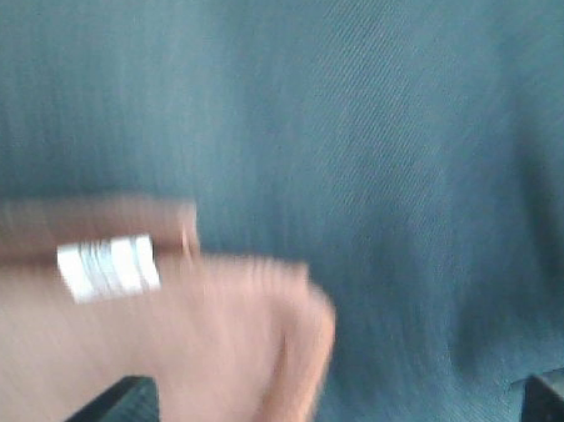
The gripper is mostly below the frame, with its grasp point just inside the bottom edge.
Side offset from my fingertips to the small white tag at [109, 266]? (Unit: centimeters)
Just about 7.6 centimeters left.

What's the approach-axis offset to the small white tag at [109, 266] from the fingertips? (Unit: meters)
The small white tag at [109, 266]: 0.092 meters.

